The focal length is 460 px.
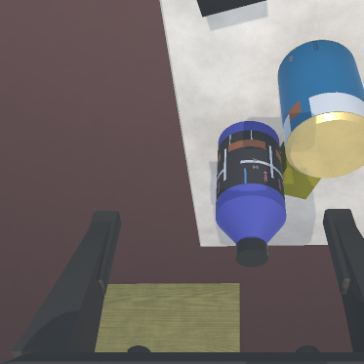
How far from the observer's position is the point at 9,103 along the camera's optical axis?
5.457 ft

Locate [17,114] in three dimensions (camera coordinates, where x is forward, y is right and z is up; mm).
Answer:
(1698, -588, 243)

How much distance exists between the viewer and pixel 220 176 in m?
0.47

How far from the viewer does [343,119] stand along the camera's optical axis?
34.3 centimetres

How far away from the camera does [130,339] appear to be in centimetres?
234.3

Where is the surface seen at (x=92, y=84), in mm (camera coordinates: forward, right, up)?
(1568, -300, 328)

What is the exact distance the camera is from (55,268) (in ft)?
8.18

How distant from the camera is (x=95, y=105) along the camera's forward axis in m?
1.64

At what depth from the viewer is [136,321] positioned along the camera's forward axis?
240.6 centimetres

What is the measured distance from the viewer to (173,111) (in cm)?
162.7
